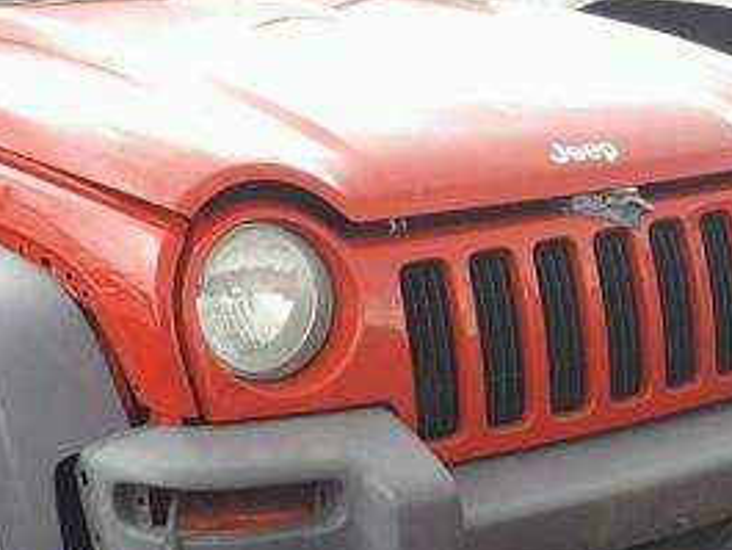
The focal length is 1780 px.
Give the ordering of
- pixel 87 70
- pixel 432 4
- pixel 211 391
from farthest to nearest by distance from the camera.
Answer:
pixel 432 4, pixel 87 70, pixel 211 391

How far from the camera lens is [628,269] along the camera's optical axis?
298 centimetres

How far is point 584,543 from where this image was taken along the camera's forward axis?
2.81 metres

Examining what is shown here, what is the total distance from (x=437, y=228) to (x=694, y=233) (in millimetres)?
527

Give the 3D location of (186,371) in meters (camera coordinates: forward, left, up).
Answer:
(2.57, 0.26, -0.14)

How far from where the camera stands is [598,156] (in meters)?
2.98

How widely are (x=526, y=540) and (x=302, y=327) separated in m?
0.47

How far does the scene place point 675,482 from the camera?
289cm

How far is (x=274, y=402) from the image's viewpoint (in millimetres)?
2613

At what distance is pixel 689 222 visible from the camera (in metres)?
3.06

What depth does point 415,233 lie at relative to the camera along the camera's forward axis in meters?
2.75

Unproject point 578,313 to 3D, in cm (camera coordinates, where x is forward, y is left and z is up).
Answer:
(289, -34, -6)

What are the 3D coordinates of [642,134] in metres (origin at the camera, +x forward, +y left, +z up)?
(3.08, -0.47, 0.24)

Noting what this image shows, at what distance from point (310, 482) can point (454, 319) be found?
36cm

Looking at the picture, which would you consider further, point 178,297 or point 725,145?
point 725,145

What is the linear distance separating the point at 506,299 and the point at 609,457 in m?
0.31

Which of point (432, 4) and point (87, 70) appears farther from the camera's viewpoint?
point (432, 4)

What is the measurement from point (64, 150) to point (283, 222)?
0.38 m

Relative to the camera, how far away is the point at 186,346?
257 centimetres

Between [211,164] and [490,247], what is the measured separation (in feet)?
1.58

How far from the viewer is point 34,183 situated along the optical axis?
2.78m

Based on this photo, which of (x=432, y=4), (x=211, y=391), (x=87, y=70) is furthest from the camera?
(x=432, y=4)

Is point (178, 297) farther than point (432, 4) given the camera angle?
No
